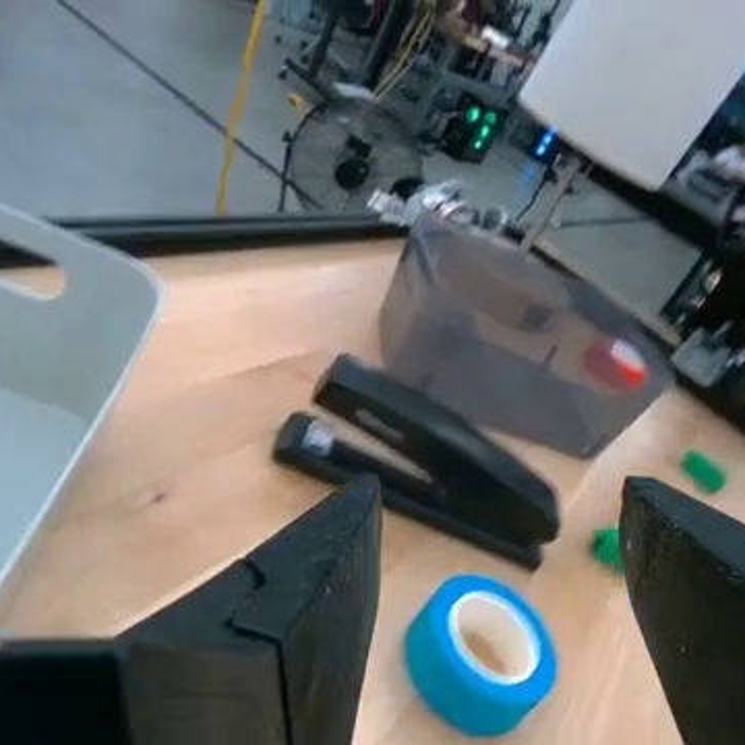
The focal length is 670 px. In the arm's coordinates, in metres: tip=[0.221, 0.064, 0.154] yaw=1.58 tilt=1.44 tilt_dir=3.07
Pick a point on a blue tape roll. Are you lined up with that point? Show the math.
Blue tape roll: at (499, 679)
Going straight down, the gripper lands: below the image
Error right in the image: about 0.091 m
Error up in the image: about 0.088 m
Image right, in the arm's axes = (cos(yaw), sin(yaw)) = (cos(1.58), sin(1.58)) = (-0.009, 1.000)
Image up, in the arm's axes = (-sin(yaw), cos(yaw)) = (-1.000, -0.009)
Move = error right * image right + error up * image up = 0.091 * (-0.009, 1.000) + 0.088 * (-1.000, -0.009) = (-0.089, 0.090) m
Goal = tip + move = (0.221, 0.064) + (-0.089, 0.090) = (0.132, 0.154) m
Distance to move = sqrt((-0.089)^2 + 0.090^2) = 0.127 m
Lined up (within 0.02 m)? 0.127 >= 0.02, so no
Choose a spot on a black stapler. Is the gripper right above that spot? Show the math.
Black stapler: at (485, 499)
Going straight down, the gripper lands: below the image
Error right in the image: about 0.087 m
Error up in the image: about 0.188 m
Image right, in the arm's axes = (cos(yaw), sin(yaw)) = (cos(1.58), sin(1.58)) = (-0.009, 1.000)
Image up, in the arm's axes = (-sin(yaw), cos(yaw)) = (-1.000, -0.009)
Move = error right * image right + error up * image up = 0.087 * (-0.009, 1.000) + 0.188 * (-1.000, -0.009) = (-0.189, 0.085) m
Goal = tip + move = (0.221, 0.064) + (-0.189, 0.085) = (0.032, 0.149) m
Distance to move = sqrt((-0.189)^2 + 0.085^2) = 0.207 m
Lined up (within 0.02 m)? 0.207 >= 0.02, so no
